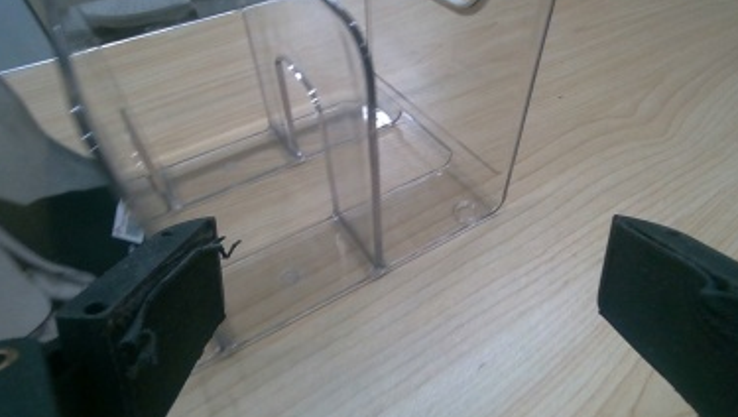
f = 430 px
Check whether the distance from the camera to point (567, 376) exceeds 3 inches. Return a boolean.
true

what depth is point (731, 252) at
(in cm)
Point (731, 252) sits about 21.5 centimeters away.

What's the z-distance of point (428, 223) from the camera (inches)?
Roughly 9.2 inches.

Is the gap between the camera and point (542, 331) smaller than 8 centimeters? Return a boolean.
false

